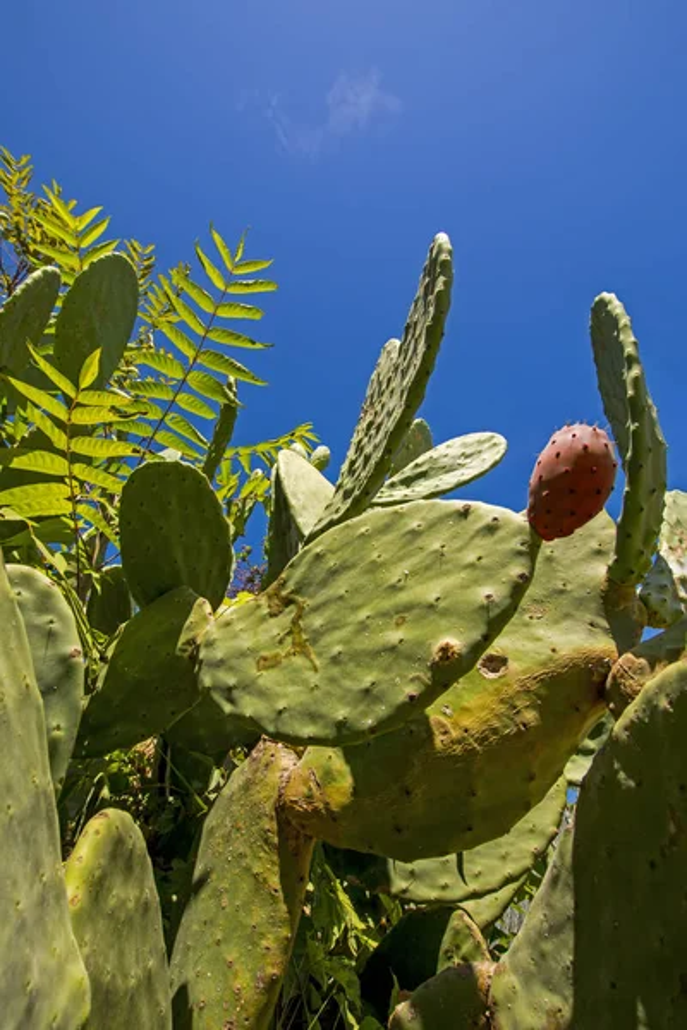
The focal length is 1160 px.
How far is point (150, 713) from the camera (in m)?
0.769
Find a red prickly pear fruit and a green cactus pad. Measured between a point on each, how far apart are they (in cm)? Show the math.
Red prickly pear fruit: at (571, 481), depth ≈ 70.7 cm
Green cactus pad: at (478, 725), depth ≈ 74.8 cm
Gap across the image ≈ 16.5 cm
Depth gap = 74.8 − 70.7 = 4.1 cm
Straight-line distance = √(gap across the image² + depth gap²) = √(16.5² + 4.1²) = 17.0 cm
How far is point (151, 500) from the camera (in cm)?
79.7
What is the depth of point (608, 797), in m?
0.648
